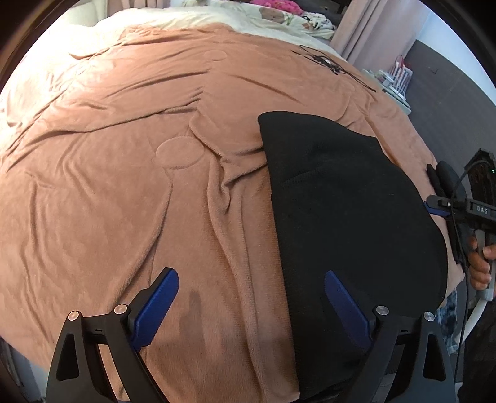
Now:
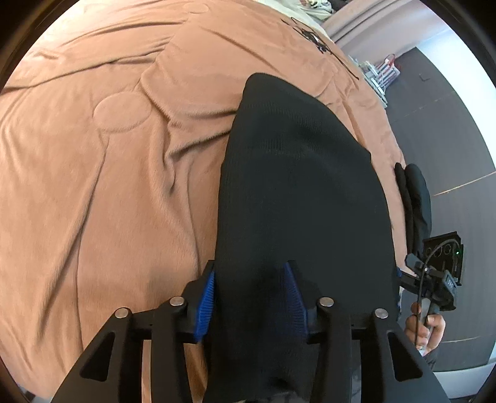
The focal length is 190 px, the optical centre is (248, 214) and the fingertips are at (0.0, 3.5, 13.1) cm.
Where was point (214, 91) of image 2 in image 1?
[252, 130]
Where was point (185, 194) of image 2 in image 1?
[240, 212]
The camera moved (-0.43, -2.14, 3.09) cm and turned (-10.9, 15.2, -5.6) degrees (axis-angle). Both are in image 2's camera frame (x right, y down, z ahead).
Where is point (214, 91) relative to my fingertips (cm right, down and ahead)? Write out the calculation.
In image 1: (252, 130)
Lens distortion: too large to triangulate
Depth by eye ~ 16.1 cm
Right of the camera ~ -3.4 cm
Down from the camera ~ -12.4 cm
From the fingertips = (right, down, depth) - fingertips = (-3.4, -12.4, 16.1) - (0.0, 3.5, 13.1) = (-3.4, -15.9, 3.0) cm
Would closing now pinch that exact spot? no
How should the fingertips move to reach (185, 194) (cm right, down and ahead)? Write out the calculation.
In image 1: (240, 212)
Lens distortion: small
With the camera's turn undone = (240, 212) rotated by (10.9, -15.2, 5.6) degrees = (189, 171)
Shift in y = 171 - 194 = -23 px
Pixels from centre = 171 - 214 = -43 px
Depth = (focal length * move down - pixels from centre * move ahead) / shift = (190 * (-2.14) - (-43) * 3.09) / (-23) = (-406.6 - (-132.87)) / (-23) = -273.73 / (-23) = 11.9 cm
Right of the camera ~ -4.1 cm
Down from the camera ~ -1.3 cm
From the fingertips = (right, down, depth) - fingertips = (-4.1, -1.3, 11.9) - (0.0, 3.5, 13.1) = (-4.1, -4.8, -1.2) cm
Would closing now pinch that exact spot? no
